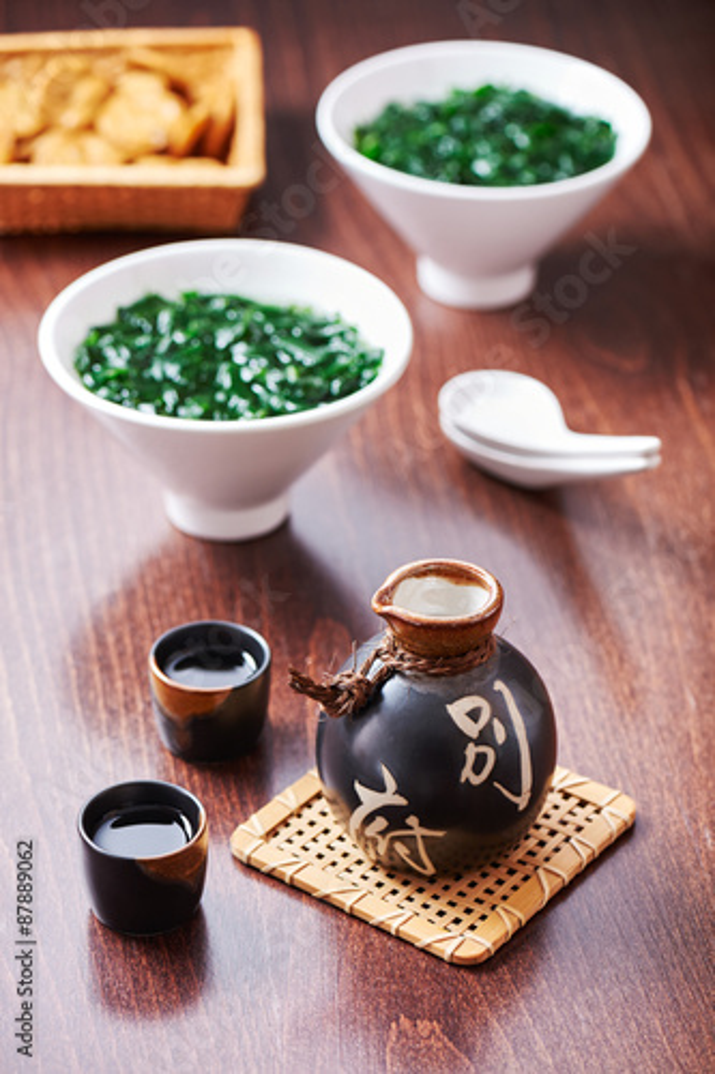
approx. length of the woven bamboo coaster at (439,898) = 15.1 cm.
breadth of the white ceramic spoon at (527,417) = 3.7 cm.
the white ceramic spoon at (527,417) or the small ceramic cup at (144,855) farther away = The white ceramic spoon.
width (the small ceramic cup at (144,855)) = 4.6 cm.
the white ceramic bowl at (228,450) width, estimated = 16.0 cm.
